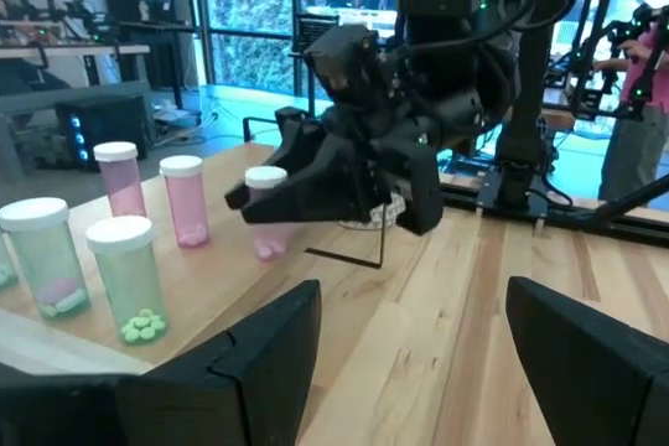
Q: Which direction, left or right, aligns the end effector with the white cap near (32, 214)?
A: left
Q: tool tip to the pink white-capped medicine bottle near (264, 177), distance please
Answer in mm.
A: 188
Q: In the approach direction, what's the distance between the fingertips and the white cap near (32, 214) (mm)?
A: 83
